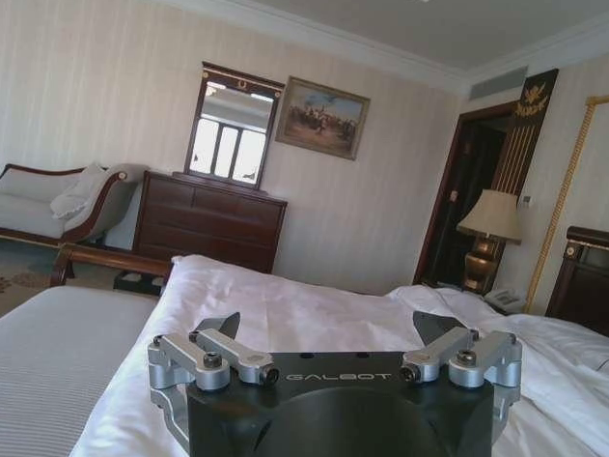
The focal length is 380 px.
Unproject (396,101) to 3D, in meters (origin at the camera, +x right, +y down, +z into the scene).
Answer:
(0.904, -1.244, 3.743)

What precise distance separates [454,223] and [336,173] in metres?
1.31

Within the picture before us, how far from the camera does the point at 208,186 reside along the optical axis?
310.6 centimetres

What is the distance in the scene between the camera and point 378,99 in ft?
12.18

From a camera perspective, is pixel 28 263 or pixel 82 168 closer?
pixel 28 263

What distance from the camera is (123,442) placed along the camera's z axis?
585mm

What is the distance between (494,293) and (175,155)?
9.324 ft

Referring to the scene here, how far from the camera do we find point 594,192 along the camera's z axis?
2206 millimetres

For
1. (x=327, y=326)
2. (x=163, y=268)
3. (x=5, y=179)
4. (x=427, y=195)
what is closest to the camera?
(x=327, y=326)

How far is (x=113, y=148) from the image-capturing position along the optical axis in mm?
3386

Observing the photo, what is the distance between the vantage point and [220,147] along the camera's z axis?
3.50 m

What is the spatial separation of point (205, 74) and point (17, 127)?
1.64 m

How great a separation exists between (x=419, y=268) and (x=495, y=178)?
126.6 centimetres

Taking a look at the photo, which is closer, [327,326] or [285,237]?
[327,326]

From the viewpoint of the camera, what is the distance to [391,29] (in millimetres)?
3248

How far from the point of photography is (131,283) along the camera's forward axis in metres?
2.87

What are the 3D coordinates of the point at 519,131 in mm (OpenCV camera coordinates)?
(1654, -742, 2901)

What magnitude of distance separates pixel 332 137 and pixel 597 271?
238.5 cm

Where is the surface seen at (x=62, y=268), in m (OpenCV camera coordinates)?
(-1.003, 0.164, 1.571)

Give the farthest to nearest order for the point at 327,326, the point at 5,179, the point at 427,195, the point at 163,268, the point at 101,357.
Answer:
the point at 427,195 > the point at 5,179 > the point at 163,268 > the point at 327,326 > the point at 101,357

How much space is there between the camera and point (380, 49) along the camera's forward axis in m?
3.62

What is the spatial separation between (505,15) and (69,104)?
351.0 centimetres

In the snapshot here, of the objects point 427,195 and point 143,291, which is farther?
point 427,195
